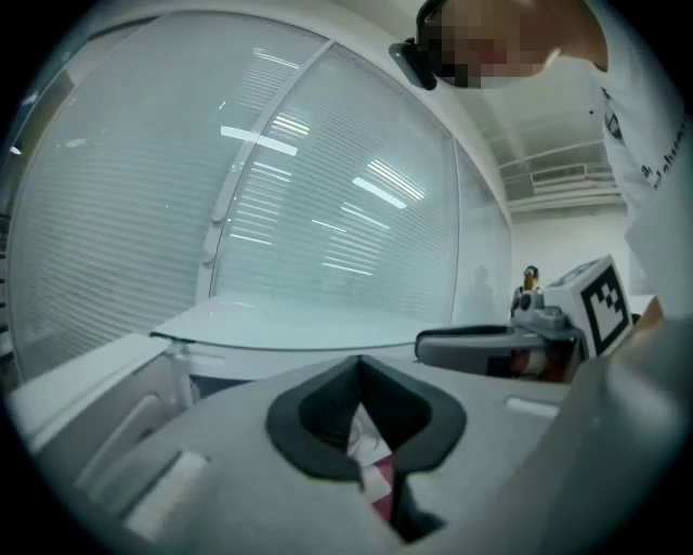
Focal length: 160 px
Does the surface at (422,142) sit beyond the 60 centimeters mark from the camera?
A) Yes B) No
A
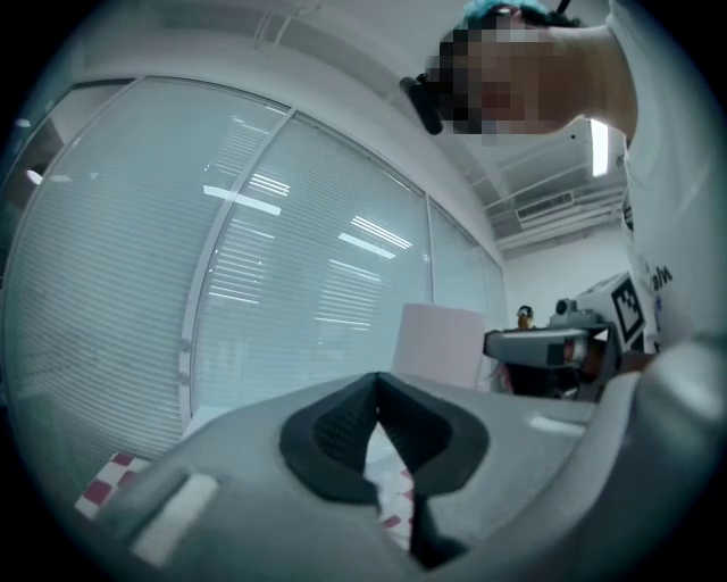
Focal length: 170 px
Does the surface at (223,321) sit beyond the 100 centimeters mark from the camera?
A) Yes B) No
B
